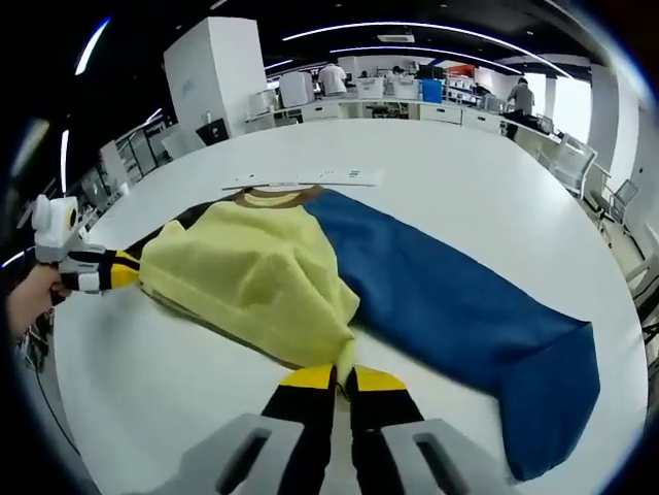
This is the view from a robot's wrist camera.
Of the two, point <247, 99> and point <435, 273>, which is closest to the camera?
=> Point <435, 273>
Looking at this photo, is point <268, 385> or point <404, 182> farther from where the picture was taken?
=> Point <404, 182>
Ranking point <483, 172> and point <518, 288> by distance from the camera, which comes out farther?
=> Point <483, 172>
